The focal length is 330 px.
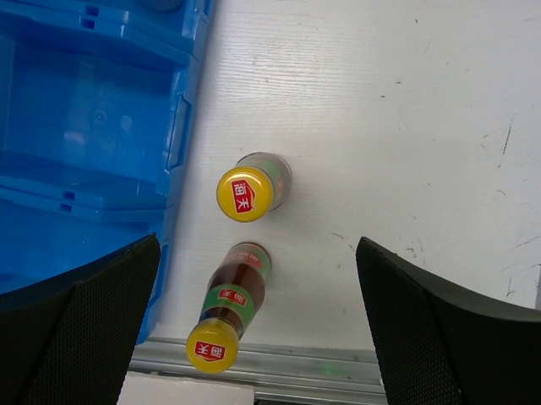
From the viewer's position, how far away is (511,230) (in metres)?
0.370

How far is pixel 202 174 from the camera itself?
0.386m

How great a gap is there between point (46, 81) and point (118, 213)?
0.213 meters

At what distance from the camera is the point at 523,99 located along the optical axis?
1.149ft

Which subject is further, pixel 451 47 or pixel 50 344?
pixel 451 47

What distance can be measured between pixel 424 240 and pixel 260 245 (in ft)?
0.621

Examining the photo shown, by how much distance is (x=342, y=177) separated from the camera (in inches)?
14.77

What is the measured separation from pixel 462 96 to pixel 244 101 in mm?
237

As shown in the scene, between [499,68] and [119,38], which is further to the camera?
[499,68]

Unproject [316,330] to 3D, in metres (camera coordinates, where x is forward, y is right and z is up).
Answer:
(0.403, 0.056, -0.150)

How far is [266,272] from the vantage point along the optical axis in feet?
1.124

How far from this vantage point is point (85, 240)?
0.404 metres

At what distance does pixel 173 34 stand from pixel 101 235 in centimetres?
24.9

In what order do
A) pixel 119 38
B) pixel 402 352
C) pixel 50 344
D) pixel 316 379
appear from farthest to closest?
pixel 316 379, pixel 119 38, pixel 402 352, pixel 50 344

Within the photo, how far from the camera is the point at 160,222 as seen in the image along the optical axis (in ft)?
1.107

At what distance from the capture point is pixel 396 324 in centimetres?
10.3

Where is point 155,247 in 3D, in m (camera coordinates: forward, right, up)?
(0.147, -0.051, -0.018)

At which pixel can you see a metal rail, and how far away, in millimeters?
(338,363), 415 millimeters
